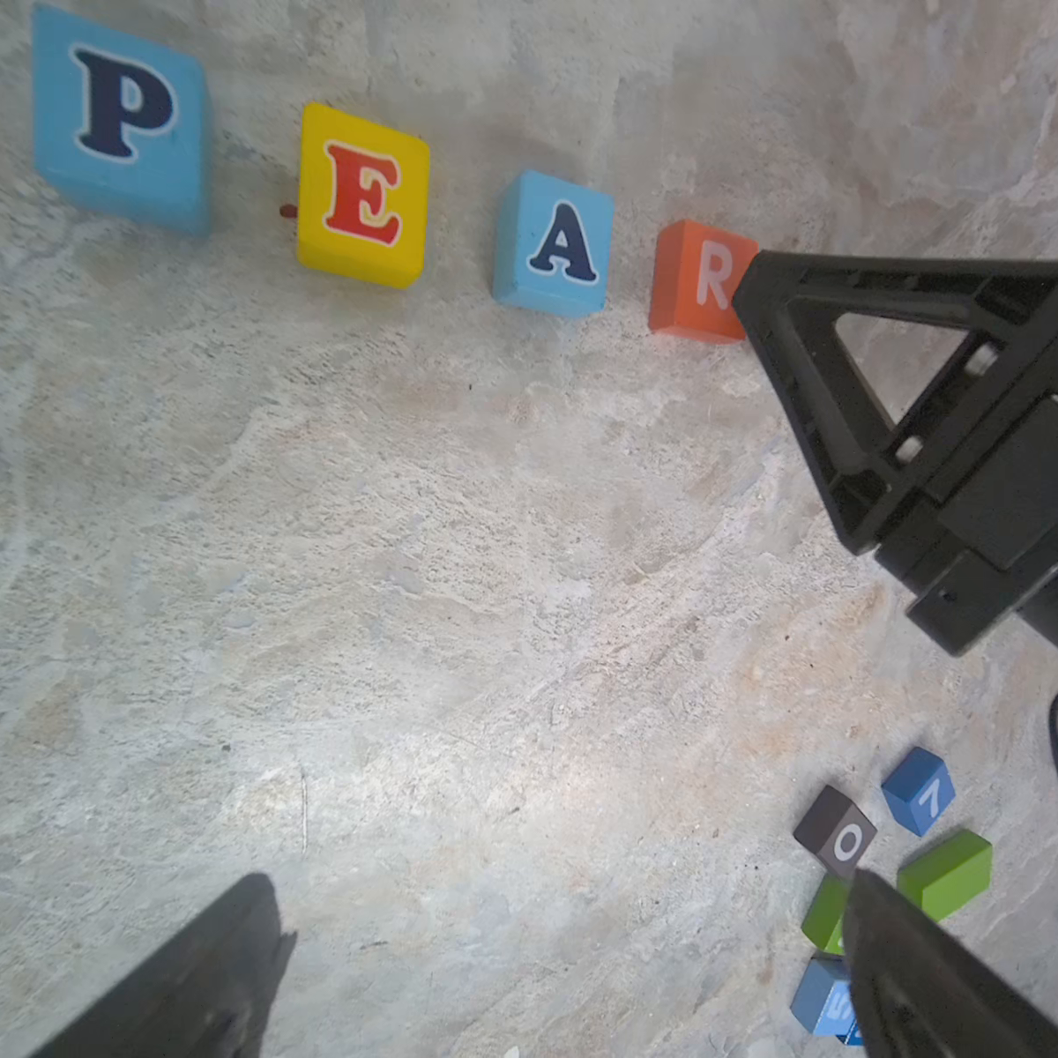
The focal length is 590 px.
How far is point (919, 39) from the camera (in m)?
0.217
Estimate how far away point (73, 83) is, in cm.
11.5
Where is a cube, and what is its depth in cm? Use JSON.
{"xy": [363, 192], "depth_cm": 13.9}
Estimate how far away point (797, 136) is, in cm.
20.4
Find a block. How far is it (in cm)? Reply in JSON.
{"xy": [116, 90], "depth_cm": 11.8}
